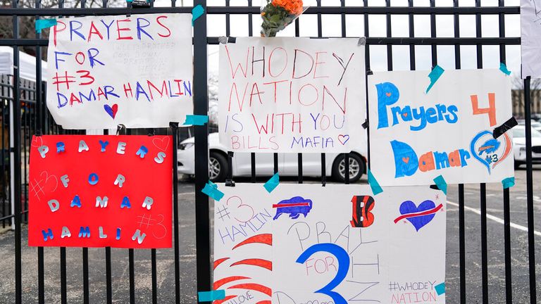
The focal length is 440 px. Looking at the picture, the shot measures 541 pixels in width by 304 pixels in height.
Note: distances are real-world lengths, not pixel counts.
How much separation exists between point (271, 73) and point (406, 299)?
1.60 m

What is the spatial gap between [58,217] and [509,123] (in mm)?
2771

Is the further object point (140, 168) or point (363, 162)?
point (363, 162)

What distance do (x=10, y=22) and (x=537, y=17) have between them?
17.2m

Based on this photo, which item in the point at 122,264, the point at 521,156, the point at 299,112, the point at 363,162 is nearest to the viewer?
the point at 299,112

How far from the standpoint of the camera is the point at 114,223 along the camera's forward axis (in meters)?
2.66

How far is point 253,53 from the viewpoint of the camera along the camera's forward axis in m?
2.63

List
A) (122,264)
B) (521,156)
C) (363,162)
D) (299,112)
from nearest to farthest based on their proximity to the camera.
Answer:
1. (299,112)
2. (122,264)
3. (363,162)
4. (521,156)

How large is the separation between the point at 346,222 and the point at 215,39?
4.43ft

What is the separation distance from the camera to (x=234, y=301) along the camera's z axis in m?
2.70

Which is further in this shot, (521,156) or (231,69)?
(521,156)

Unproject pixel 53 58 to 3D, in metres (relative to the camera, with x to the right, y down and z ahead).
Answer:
(-1.31, -0.56, 2.67)

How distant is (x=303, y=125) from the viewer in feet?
8.62

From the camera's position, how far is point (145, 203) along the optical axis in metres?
2.65

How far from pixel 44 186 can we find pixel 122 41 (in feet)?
3.28

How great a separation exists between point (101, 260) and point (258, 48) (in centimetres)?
334

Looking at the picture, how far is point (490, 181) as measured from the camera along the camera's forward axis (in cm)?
269

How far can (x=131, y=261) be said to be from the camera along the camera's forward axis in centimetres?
266

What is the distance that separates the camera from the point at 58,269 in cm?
450

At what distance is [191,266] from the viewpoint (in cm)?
457

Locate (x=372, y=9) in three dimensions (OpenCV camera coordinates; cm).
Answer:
(62, -87, 270)

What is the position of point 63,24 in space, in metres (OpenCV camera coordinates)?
(-1.25, -0.77, 2.68)

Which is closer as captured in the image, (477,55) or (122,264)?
(477,55)
